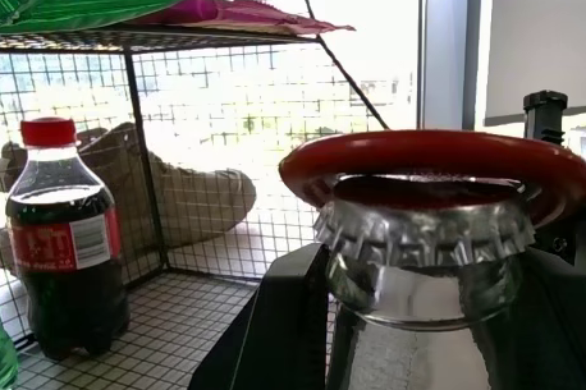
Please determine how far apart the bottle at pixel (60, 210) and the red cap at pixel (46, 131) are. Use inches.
1.9 in
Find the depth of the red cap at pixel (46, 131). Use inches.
11.8 in, roughly.
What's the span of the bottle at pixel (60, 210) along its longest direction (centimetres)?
Approximately 15.0 cm.
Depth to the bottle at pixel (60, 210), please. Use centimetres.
Maybe 30.1 cm.
